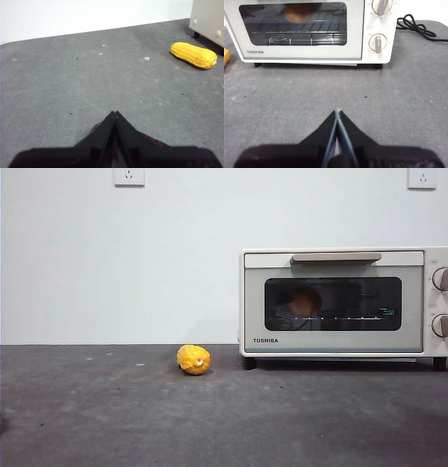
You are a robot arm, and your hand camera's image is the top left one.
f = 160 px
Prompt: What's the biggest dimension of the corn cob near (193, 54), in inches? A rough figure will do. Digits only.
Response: 5

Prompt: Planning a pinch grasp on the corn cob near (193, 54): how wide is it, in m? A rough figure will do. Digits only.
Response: 0.04

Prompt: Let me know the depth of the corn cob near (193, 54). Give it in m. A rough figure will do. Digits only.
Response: 0.38

